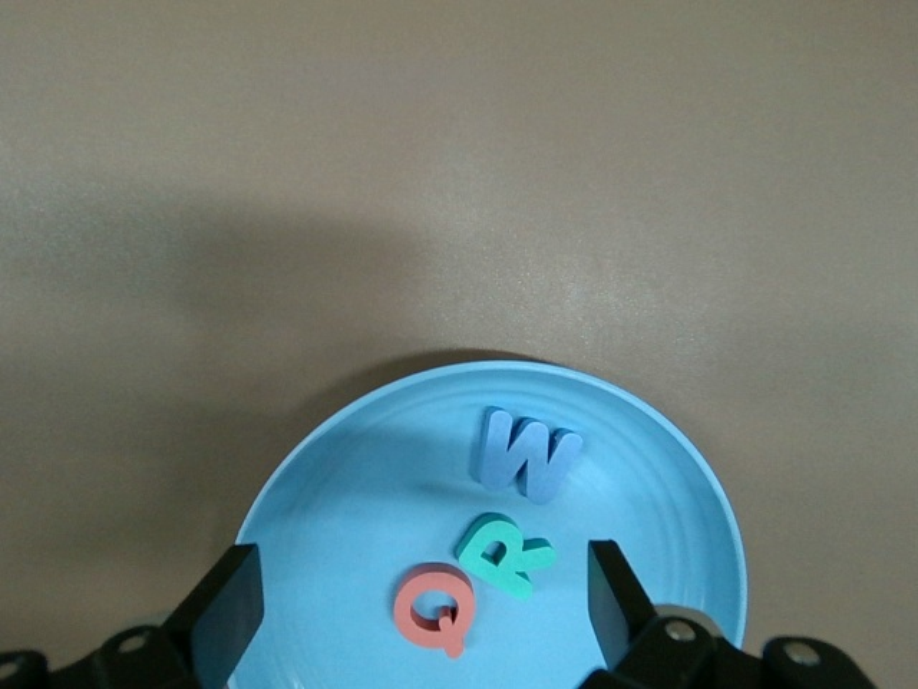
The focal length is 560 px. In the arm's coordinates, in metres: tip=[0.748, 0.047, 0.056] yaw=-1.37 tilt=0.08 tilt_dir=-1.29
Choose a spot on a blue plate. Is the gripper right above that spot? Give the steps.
Blue plate: pixel (375, 498)
Going straight down, the gripper lands at: (422, 486)
Offset right in the picture ≈ -0.018 m
Offset up in the picture ≈ -0.004 m
Picture right, in the arm's axes = (cos(yaw), sin(yaw)) = (cos(-1.37), sin(-1.37)) = (0.199, -0.980)
Picture up, in the arm's axes = (-sin(yaw), cos(yaw)) = (0.980, 0.199)
Move = offset right × picture right + offset up × picture up = -0.018 × (0.199, -0.980) + (-0.004) × (0.980, 0.199) = (-0.008, 0.017) m
Target = tip + move = (0.748, 0.047) + (-0.008, 0.017) = (0.740, 0.064) m
Distance to move = √((-0.008)² + 0.017²) = 0.019 m
Lined up (within 0.02 m)? 0.019 < 0.02, so yes
